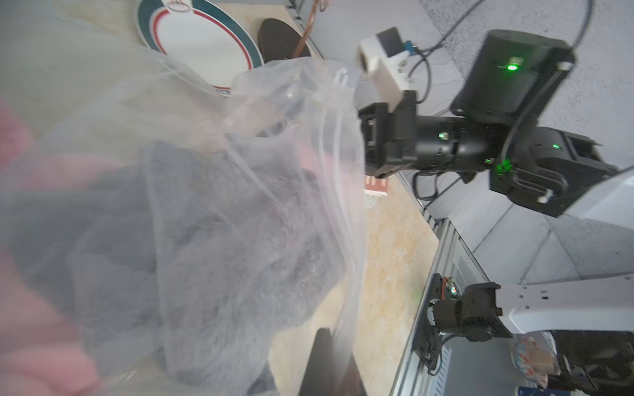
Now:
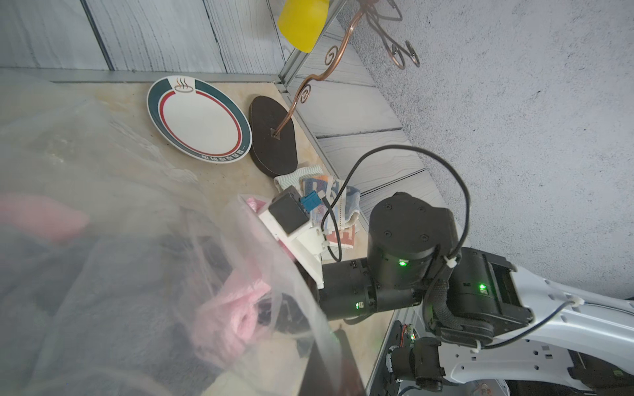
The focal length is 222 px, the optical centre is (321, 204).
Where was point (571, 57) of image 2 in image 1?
out of view
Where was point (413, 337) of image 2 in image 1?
[454, 290]
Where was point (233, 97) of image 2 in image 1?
[238, 21]
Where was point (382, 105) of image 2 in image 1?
[420, 18]
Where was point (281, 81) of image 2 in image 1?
[292, 5]
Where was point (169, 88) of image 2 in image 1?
[161, 5]
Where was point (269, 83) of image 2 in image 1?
[279, 6]
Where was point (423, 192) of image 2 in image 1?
hidden
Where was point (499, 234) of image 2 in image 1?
hidden
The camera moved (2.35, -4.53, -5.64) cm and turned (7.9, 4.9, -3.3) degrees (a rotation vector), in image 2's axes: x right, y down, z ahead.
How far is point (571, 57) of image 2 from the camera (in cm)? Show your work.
Match in image 1: out of view, so can't triangulate
Estimated depth ≈ 41.4 cm
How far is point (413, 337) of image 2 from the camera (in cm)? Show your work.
Match in image 1: (454, 290)
Lens distortion: small, but non-square pixels can throw off triangulation
Estimated depth ≈ 63.1 cm
